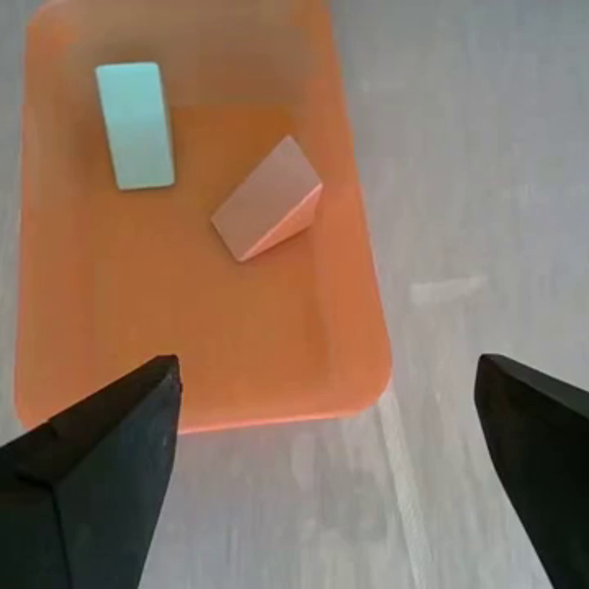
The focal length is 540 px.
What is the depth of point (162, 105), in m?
0.249
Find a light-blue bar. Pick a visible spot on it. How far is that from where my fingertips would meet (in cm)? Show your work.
Where the fingertips would meet: pixel (325, 387), depth ≈ 10.9 cm
Light-blue bar: pixel (136, 125), depth ≈ 25.1 cm
Forward = object depth − fingertip depth = 25.1 − 10.9 = 14.2 cm
Right of the fingertips ≈ -7.5 cm
Down from the fingertips ≈ -9.9 cm
Distance = √(forward² + right² + down²) = √(14.2² + (-7.5)² + (-9.9)²) = 18.9 cm
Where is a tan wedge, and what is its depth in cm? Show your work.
Location: (270, 202)
Edge pixels: (230, 248), (311, 167)
Apparent span = √((311 − 230)² + (248 − 167)²) = 115 px
True span ≈ 5.4 cm
Depth = focal length × true span / apparent span = 540 × 5.4 / 115 = 25.4 cm
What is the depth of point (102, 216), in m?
0.265
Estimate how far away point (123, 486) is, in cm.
7.7
